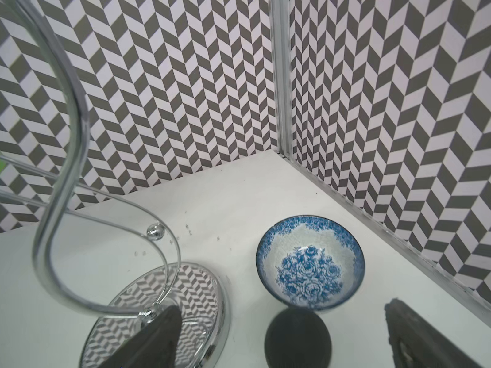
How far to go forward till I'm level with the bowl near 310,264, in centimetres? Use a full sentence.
For the fingertips to be even with the bowl near 310,264, the arm must advance 13.9 cm.
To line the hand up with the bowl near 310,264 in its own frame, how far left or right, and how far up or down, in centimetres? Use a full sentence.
The in-plane displacement from the gripper axis to the bowl near 310,264 amounts to 4.9 cm right and 11.2 cm down.
